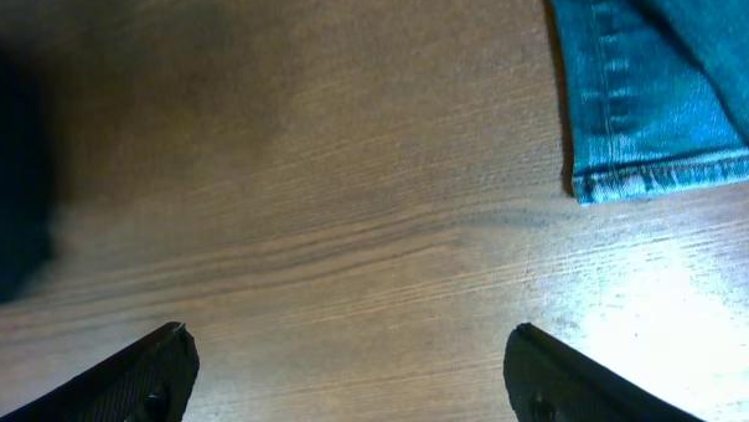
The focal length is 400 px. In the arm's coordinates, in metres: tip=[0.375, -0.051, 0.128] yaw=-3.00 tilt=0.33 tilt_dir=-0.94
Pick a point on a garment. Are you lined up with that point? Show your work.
Garment: at (654, 29)
Spot straight below the gripper: (387, 225)
Offset right in the image ≈ 0.120 m
Offset up in the image ≈ 0.099 m
Image right, in the arm's axes = (cos(yaw), sin(yaw)) = (cos(-3.00), sin(-3.00)) = (-0.990, -0.141)
Image up, in the arm's axes = (-sin(yaw), cos(yaw)) = (0.141, -0.990)
Move = offset right × image right + offset up × image up = 0.120 × (-0.990, -0.141) + 0.099 × (0.141, -0.990) = (-0.105, -0.115) m
Goal = tip + move = (0.375, -0.051) + (-0.105, -0.115) = (0.270, -0.166) m
Length of the move = √((-0.105)² + (-0.115)²) = 0.156 m
Lined up (within 0.02 m)? 0.156 ≥ 0.02, so no
